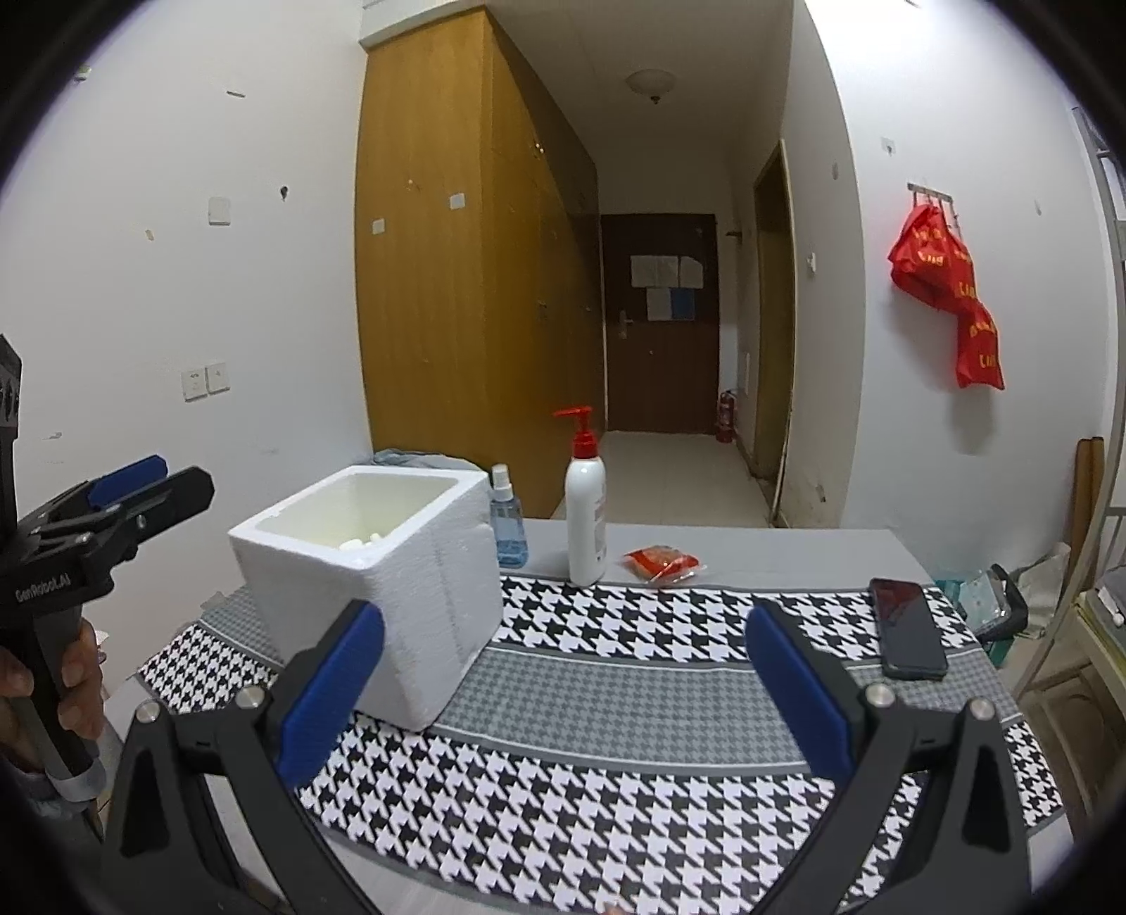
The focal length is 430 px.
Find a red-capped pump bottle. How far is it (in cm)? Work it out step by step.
Location: (585, 513)
Endpoints: (564, 498), (606, 494)
Size in pixels = √((606 − 564)² + (498 − 494)²) = 42 px
True size ≈ 4.6 cm
Depth = focal length × true size ÷ size in pixels = 430 × 4.6 ÷ 42 = 47.1 cm
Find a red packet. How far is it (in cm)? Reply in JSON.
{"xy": [661, 563], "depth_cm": 48.3}
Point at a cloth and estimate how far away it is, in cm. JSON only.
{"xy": [633, 704], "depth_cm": 31.8}
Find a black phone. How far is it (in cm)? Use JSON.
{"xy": [908, 626], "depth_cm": 32.7}
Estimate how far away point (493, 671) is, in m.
0.363
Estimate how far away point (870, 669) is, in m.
0.302
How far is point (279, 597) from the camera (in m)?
0.274
